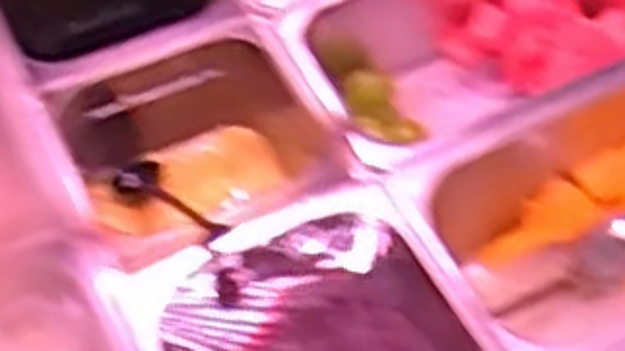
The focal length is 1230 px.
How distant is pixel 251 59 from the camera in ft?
2.864

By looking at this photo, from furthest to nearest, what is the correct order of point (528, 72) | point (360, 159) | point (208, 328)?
point (528, 72) → point (360, 159) → point (208, 328)

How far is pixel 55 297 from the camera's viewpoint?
0.727 m

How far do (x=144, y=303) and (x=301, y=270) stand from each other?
0.303ft

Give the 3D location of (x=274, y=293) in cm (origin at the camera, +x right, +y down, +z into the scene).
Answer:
(-2.2, 6.9, 72.3)

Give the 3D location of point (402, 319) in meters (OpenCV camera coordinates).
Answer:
(0.052, 0.083, 0.717)

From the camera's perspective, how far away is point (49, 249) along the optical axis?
734 millimetres

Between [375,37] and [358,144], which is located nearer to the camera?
[358,144]

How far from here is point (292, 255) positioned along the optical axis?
28.71 inches

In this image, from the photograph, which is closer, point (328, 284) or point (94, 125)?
point (328, 284)

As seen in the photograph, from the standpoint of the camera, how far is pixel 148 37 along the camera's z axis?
83.5 cm

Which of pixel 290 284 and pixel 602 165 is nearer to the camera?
pixel 290 284

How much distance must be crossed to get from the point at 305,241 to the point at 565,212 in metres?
0.201

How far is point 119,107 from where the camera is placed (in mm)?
842

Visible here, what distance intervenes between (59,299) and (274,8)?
270 millimetres

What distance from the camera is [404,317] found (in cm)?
71.7

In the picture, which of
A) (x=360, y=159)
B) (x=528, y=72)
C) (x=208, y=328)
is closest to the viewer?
(x=208, y=328)

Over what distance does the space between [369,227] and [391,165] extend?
0.201 feet

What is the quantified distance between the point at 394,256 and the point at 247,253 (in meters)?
0.088

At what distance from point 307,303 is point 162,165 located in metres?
0.196

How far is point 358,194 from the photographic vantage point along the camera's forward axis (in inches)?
29.63

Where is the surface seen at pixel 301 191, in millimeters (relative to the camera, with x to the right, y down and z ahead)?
(-6, 9, 762)

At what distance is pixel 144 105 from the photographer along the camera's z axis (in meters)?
0.860
